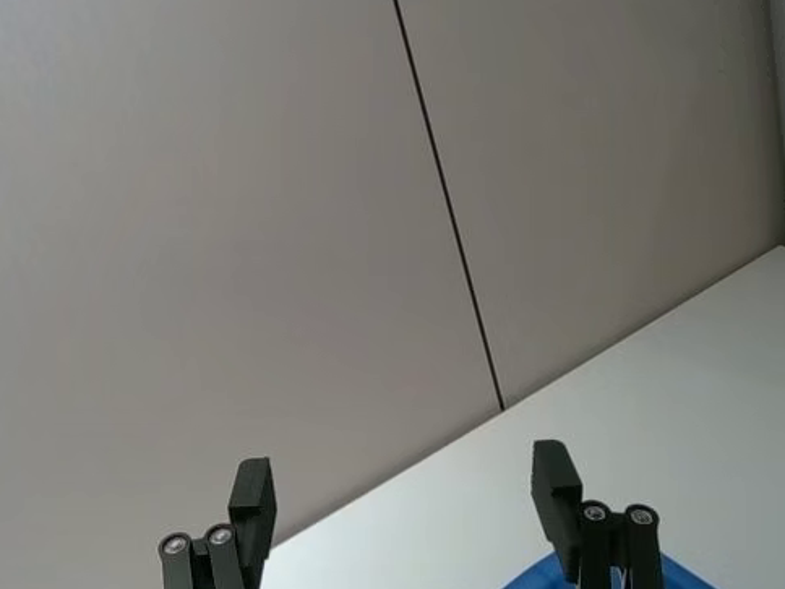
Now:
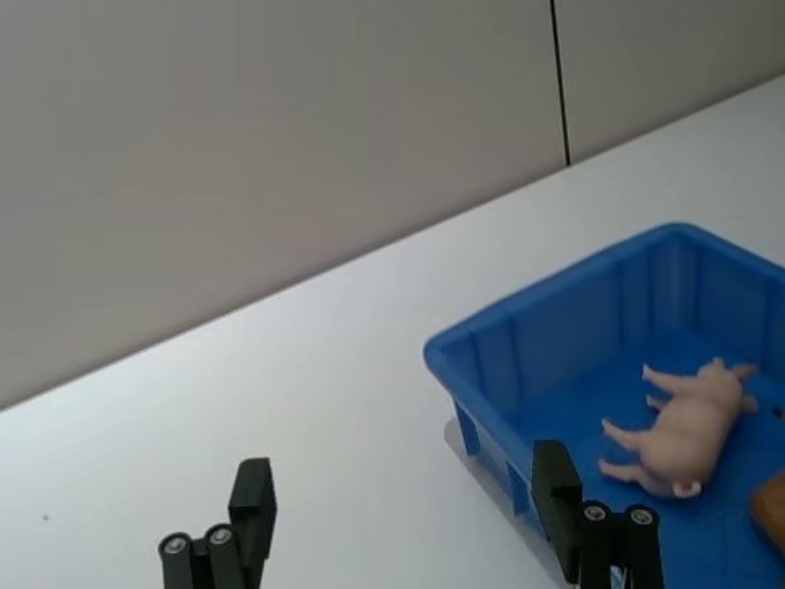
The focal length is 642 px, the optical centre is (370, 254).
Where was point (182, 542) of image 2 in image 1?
on the gripper
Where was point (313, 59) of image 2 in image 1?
[230, 347]
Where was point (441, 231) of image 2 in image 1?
[376, 501]
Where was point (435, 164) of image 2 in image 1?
[364, 430]
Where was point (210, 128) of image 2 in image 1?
[122, 429]
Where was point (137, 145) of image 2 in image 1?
[42, 457]
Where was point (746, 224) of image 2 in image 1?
[680, 485]
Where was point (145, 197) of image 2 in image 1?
[50, 510]
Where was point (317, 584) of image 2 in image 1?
out of view
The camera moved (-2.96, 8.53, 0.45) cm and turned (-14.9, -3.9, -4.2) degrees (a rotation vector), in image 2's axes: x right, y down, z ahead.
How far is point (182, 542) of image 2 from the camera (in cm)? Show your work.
Same point in image 1: it moves with the camera, so can't triangulate
Estimated depth: about 14.8 cm
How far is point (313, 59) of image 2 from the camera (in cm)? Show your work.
Same point in image 1: (230, 347)
Lens distortion: small
Corrected for the turn = (230, 347) rotated by (14.9, 3.9, 4.2) degrees = (275, 170)
Disparity in y = 170 - 59 = 111 px
Pixels from centre = 170 - 254 = -84 px
Depth = (focal length * move down - pixels from centre * move ahead) / disparity = (642 * 8.53 - (-84) * 0.45) / 111 = (5476.26 - (-37.8)) / 111 = 5514.06 / 111 = 49.7 cm
